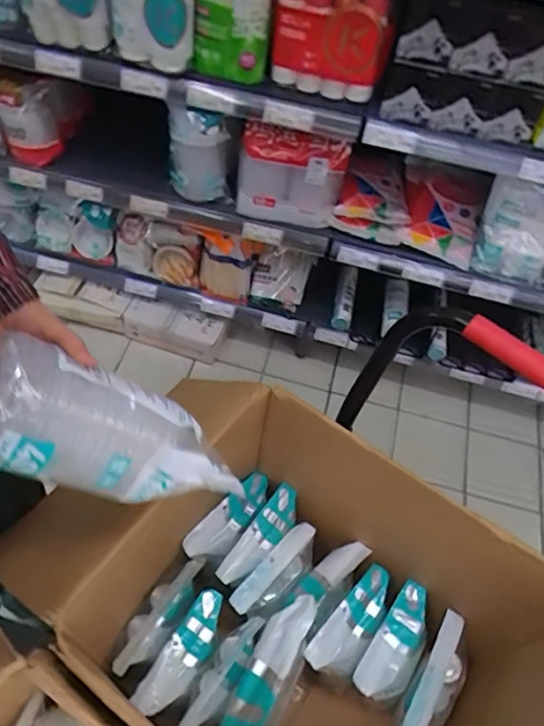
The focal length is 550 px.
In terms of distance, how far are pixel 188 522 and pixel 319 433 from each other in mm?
281

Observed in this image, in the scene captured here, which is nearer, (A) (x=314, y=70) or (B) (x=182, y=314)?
(A) (x=314, y=70)

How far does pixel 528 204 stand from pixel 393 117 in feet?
0.990

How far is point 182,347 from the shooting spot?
1597 millimetres

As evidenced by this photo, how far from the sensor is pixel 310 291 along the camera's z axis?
1.655 m

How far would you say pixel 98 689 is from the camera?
55.6cm

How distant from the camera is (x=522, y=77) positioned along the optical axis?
822 millimetres

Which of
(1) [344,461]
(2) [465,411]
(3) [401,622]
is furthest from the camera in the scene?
(2) [465,411]

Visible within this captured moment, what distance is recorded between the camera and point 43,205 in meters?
1.446

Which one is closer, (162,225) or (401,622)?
(401,622)

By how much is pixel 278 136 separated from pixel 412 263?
1.290ft

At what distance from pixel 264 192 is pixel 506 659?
39.77 inches

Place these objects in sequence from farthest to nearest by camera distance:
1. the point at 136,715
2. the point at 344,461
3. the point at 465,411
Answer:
the point at 465,411, the point at 344,461, the point at 136,715

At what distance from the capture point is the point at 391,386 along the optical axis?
1.608 meters

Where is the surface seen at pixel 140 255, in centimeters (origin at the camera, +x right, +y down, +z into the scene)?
(-35.1, -28.7, 147.2)

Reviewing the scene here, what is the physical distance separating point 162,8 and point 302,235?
1.616ft

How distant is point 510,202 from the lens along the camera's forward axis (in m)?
1.059

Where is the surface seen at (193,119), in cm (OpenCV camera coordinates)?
(-15.5, -47.9, 110.2)

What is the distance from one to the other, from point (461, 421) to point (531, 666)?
27.74 inches

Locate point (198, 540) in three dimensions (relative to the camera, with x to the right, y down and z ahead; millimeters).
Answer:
(-122, 297, 904)

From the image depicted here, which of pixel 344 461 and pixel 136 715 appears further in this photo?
pixel 344 461

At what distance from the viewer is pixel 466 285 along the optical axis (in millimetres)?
1197

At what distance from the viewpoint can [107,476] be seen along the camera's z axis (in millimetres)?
507
